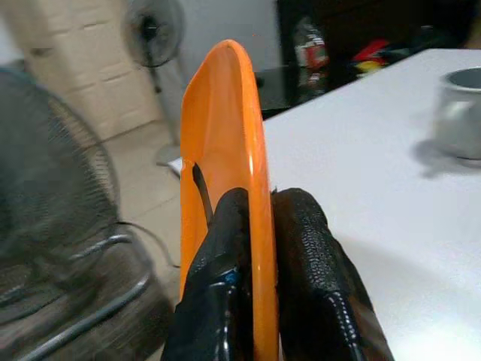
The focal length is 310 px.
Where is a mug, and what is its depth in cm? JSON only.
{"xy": [458, 114], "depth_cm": 32.2}
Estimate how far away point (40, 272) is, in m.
0.59
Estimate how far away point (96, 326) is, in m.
0.57
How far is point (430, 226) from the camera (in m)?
0.28
